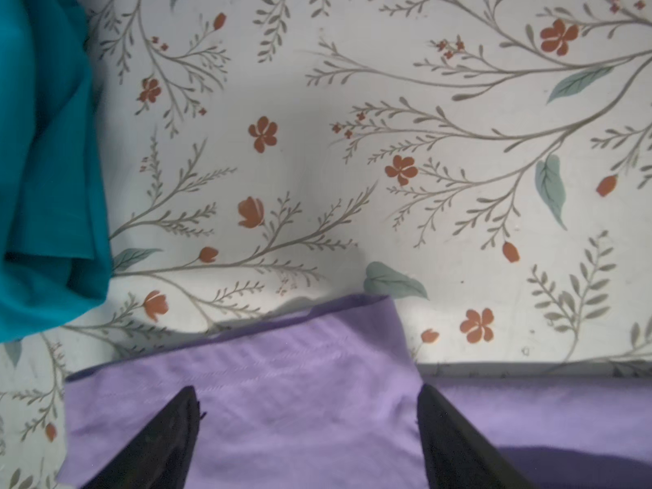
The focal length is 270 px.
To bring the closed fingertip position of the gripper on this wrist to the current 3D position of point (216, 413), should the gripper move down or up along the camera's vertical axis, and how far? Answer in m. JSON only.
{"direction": "down", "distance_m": 0.035}

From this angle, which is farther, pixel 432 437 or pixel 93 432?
pixel 93 432

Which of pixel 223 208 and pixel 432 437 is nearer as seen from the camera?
pixel 432 437

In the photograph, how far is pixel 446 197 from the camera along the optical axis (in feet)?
0.46

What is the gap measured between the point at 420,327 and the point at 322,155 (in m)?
0.10

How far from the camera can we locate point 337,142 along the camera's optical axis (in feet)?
0.47

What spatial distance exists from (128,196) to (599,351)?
252 millimetres

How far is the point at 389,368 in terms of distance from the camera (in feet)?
0.44

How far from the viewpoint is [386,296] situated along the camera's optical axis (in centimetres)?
13.8

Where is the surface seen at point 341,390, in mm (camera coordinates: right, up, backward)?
(7, -68, -139)

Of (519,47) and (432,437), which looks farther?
(519,47)

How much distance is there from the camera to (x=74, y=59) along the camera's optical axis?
0.13 metres

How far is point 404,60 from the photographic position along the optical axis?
0.14 metres

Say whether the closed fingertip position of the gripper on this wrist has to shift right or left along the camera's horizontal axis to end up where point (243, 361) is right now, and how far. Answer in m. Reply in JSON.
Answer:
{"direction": "left", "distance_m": 0.036}

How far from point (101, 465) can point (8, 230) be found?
12.2 centimetres

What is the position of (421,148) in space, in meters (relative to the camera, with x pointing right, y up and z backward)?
(0.047, 0.045, -0.141)

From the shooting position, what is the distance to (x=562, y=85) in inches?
5.40

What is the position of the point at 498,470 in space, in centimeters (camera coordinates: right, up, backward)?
(3.8, -4.7, -6.4)

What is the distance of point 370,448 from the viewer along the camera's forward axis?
0.14 metres

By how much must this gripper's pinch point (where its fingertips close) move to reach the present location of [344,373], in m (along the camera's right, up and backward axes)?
(0.017, -0.009, -0.045)

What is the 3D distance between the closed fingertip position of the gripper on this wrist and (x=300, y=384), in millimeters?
50

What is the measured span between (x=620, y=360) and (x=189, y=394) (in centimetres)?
18.8

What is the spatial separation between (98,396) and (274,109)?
16.8 cm

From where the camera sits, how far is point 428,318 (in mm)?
142

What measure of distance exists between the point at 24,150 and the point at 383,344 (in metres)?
0.18
